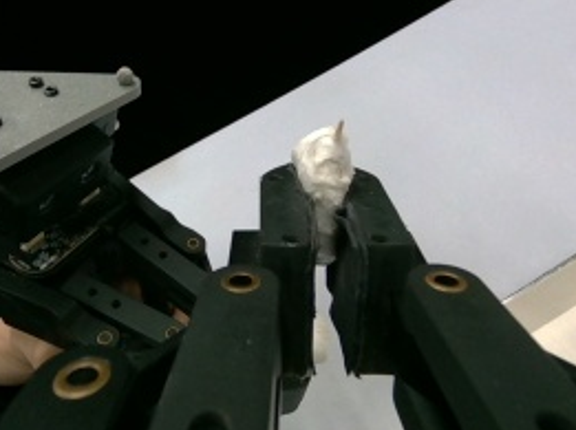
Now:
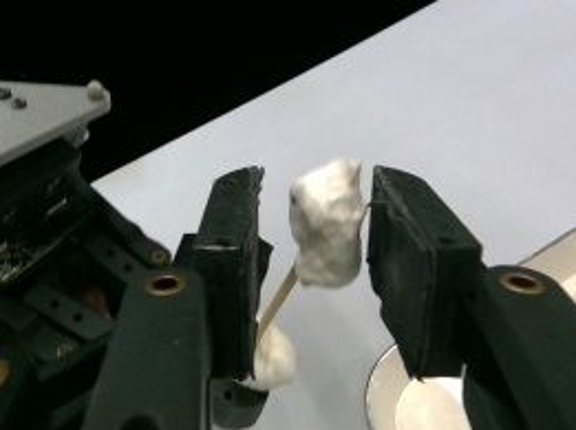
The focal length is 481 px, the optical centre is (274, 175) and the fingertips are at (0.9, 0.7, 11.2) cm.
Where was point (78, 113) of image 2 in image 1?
[110, 99]
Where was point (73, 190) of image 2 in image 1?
[106, 180]
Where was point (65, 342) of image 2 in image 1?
[104, 329]
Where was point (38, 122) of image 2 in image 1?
[71, 108]
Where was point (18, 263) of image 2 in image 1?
[56, 252]
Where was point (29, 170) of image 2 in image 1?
[63, 158]
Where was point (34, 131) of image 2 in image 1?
[67, 117]
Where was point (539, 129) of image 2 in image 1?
out of view
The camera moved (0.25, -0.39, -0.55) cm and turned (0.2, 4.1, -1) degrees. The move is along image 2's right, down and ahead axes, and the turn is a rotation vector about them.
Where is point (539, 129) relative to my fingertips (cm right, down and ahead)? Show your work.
Match in image 1: out of view, so can't triangulate
Depth: about 30.1 cm
Right of the camera: about 16.7 cm
Down from the camera: about -3.0 cm
Offset = (right, down, depth) - fingertips = (16.7, -3.0, 30.1) - (0.9, 0.7, 11.2) = (15.8, -3.7, 18.9) cm
Between the fingers? no
